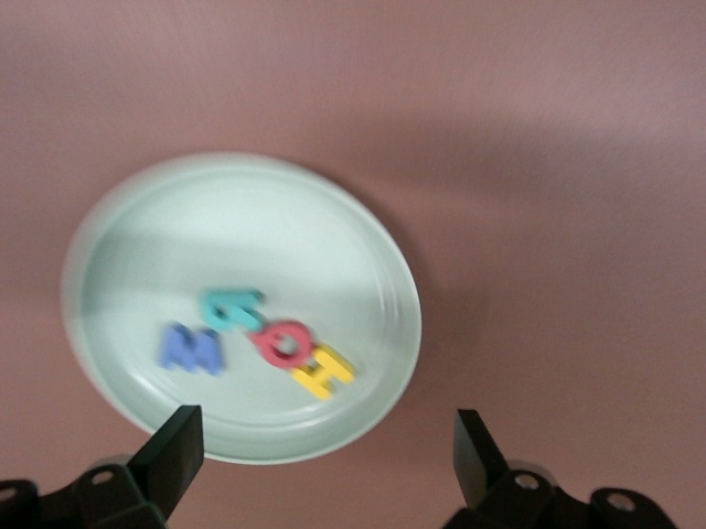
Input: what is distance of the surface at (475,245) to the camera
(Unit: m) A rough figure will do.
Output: 0.26m
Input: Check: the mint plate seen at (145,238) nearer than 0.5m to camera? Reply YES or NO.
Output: YES
